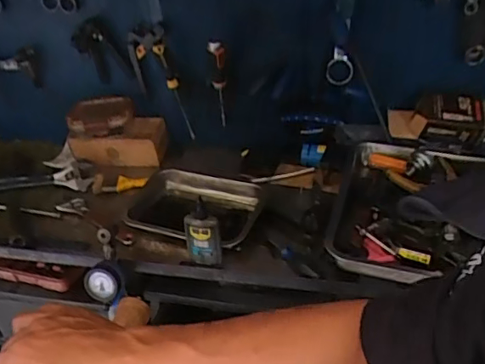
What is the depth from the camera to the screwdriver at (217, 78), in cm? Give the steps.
Edges: (214, 40), (225, 127)
Actual size across the view ≈ 17.9 cm
Size in the image = √((225 − 214)² + (127 − 40)²) = 88 px
Focal length ≈ 510 px
Depth = focal length × actual size / size in the image = 510 × 17.9 / 88 = 103.7 cm
